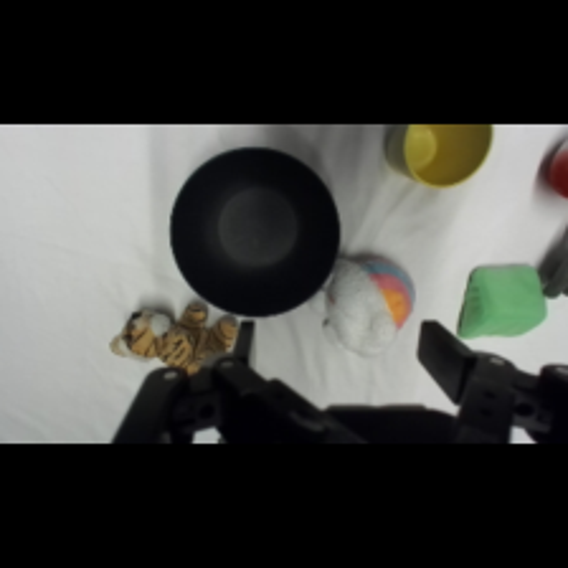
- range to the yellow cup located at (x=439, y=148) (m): 0.34
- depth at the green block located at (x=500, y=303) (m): 0.38
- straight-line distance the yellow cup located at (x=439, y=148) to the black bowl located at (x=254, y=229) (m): 0.23
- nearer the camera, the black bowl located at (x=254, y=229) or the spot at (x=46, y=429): black bowl located at (x=254, y=229)
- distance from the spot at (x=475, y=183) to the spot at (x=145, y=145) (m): 0.39
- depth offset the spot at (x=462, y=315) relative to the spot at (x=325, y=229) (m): 0.08
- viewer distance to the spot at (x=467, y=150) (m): 0.30
